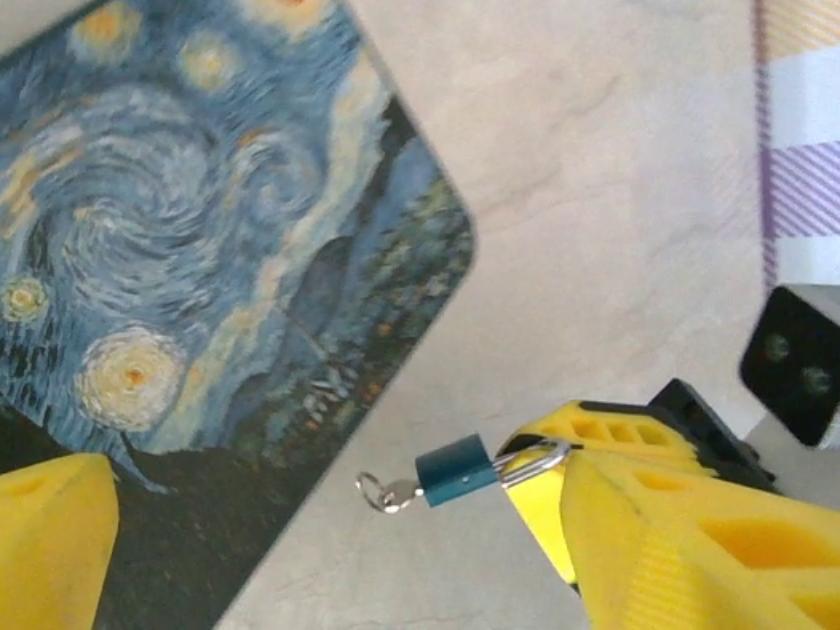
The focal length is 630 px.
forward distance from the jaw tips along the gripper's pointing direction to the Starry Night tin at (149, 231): 63 millimetres
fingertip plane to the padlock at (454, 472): 80 millimetres
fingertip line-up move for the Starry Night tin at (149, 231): left by 43 millimetres, up by 13 millimetres
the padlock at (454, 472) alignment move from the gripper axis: right by 38 millimetres, down by 79 millimetres
